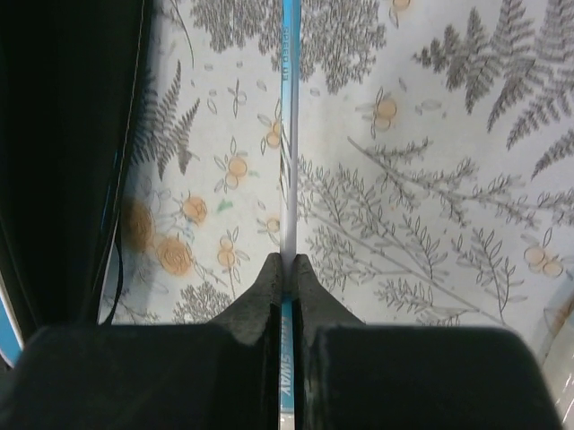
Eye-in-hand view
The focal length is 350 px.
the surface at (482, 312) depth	186 millimetres.
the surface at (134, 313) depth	271 millimetres.
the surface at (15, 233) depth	182 millimetres.
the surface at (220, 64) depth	213 millimetres.
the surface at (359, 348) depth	32 millimetres.
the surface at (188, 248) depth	243 millimetres.
